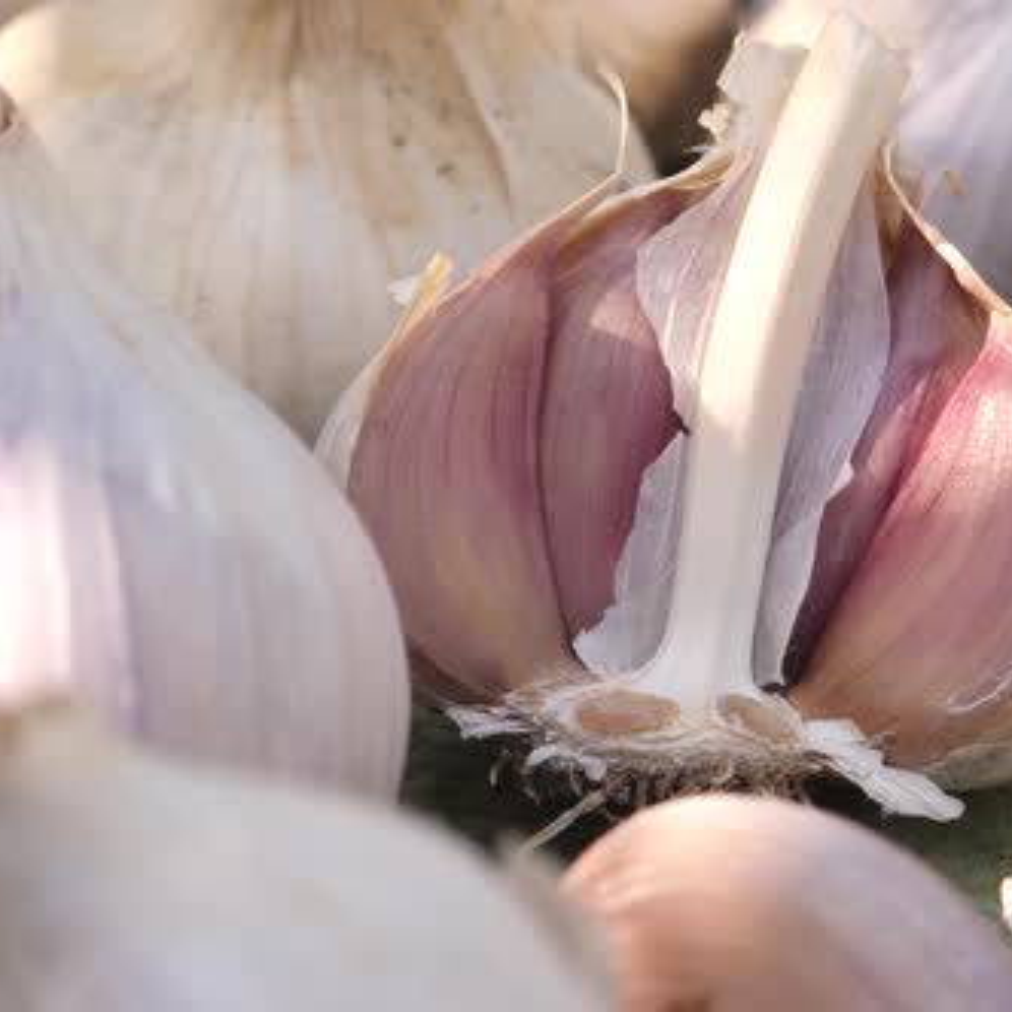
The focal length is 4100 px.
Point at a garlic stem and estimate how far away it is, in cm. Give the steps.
Location: (769, 358)
Endpoints: (684, 705), (848, 16)
Span in the image = √((848 - 684)² + (705 - 16)²) = 708 px
Real span ≈ 4.7 cm
Distance from the camera = focal length × real span / span in the image = 4100 × 4.7 / 708 = 27.2 cm
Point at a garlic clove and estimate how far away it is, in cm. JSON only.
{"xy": [986, 571], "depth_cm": 26.5}
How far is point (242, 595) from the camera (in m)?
0.23
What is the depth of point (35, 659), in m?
0.22
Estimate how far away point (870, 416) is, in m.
0.28
